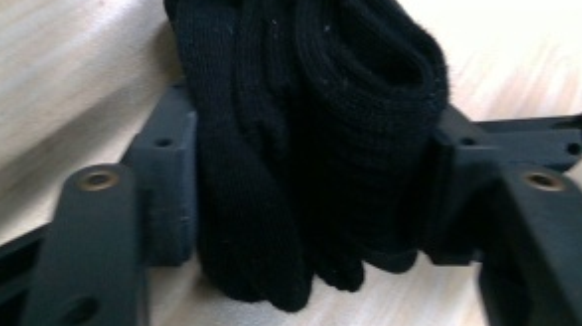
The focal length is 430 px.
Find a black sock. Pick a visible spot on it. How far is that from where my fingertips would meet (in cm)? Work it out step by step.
Where the fingertips would meet: pixel (306, 118), depth ≈ 11.2 cm
Black sock: pixel (316, 68), depth ≈ 8.2 cm
Forward = object depth - fingertip depth = 8.2 - 11.2 = -3.0 cm
Right of the fingertips ≈ -0.1 cm
Down from the fingertips ≈ -1.0 cm
Total distance = √(forward² + right² + down²) = √((-3.0)² + (-0.1)² + (-1.0)²) = 3.2 cm
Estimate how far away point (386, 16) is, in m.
0.085
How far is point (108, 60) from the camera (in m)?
0.105
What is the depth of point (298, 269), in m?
0.086
